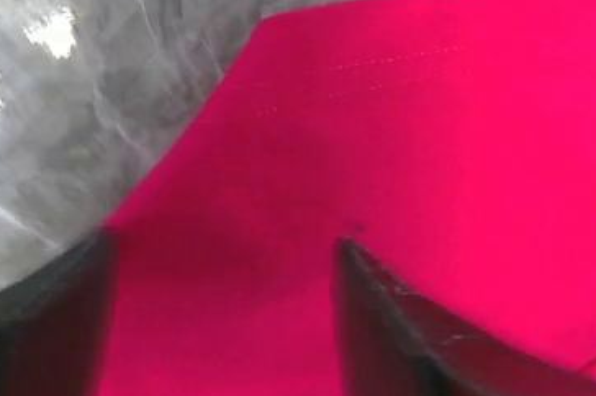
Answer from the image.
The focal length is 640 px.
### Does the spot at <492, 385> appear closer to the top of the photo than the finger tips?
No

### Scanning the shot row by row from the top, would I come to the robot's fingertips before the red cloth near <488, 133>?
No

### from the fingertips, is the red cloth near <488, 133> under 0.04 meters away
No

